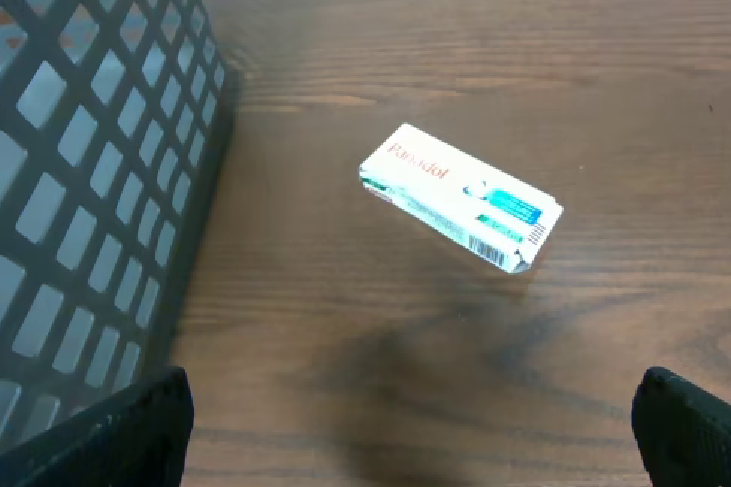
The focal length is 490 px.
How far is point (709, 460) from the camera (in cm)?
7.3
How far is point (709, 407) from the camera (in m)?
0.07
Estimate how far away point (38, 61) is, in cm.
17.9
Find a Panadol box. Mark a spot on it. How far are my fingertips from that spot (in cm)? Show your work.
Where the fingertips would meet: pixel (409, 393), depth ≈ 9.5 cm
Panadol box: pixel (473, 203), depth ≈ 30.5 cm
Forward = object depth - fingertip depth = 30.5 - 9.5 = 21.0 cm
Right of the fingertips ≈ 3.8 cm
Down from the fingertips ≈ -4.5 cm
Straight-line distance = sqrt(forward^2 + right^2 + down^2) = sqrt(21.0^2 + 3.8^2 + (-4.5)^2) = 21.8 cm
